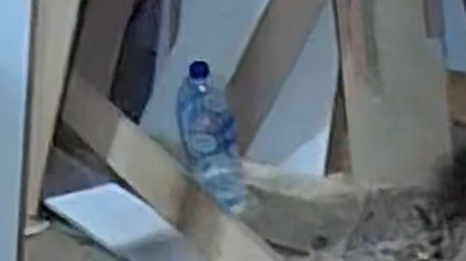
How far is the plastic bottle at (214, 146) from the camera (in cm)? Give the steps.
Edge pixels: (199, 59), (228, 211)
Actual size: about 24.6 cm
Apparent size = sqrt((228 - 199)^2 + (211 - 59)^2) = 155 px
Focal length: about 1020 px
Depth = focal length * actual size / apparent size = 1020 * 24.6 / 155 = 161.9 cm
